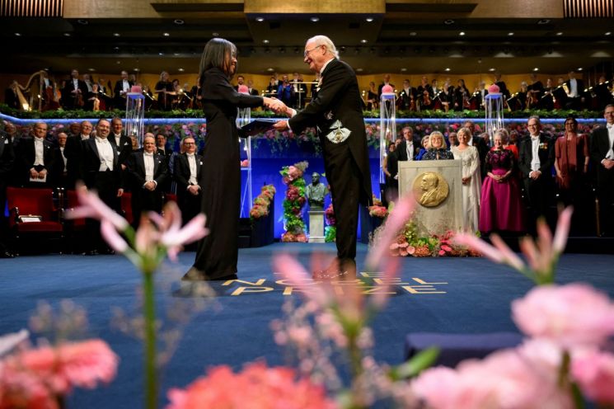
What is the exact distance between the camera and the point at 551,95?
1315 centimetres

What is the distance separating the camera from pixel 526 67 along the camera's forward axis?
15797 mm

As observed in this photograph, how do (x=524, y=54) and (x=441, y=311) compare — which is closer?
(x=441, y=311)

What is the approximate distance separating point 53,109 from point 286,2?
20.9 feet

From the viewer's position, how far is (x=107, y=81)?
1557cm

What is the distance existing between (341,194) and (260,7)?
30.8 ft

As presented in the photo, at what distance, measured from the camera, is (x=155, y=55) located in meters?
14.3

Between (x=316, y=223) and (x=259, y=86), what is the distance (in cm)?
775

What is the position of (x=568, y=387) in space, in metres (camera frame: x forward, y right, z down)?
(0.28, 0.14, 0.10)

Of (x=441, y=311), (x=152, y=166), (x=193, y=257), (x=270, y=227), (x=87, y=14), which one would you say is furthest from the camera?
(x=87, y=14)

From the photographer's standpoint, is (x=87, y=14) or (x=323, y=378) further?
(x=87, y=14)

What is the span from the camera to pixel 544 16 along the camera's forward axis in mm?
12055

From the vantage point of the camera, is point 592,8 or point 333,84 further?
point 592,8

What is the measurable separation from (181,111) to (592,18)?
975cm

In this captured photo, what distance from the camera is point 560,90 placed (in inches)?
524

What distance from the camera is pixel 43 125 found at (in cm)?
690

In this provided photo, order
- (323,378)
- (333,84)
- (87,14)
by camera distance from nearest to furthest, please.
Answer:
(323,378)
(333,84)
(87,14)

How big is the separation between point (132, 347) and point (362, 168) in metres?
1.96

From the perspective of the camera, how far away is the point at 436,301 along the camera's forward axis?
248 cm

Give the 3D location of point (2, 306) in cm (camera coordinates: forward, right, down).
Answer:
(249, -146, 49)

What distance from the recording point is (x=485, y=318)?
2051 millimetres

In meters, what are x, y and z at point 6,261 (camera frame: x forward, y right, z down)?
(5.38, -3.11, 0.59)

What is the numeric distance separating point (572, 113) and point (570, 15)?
2790 millimetres
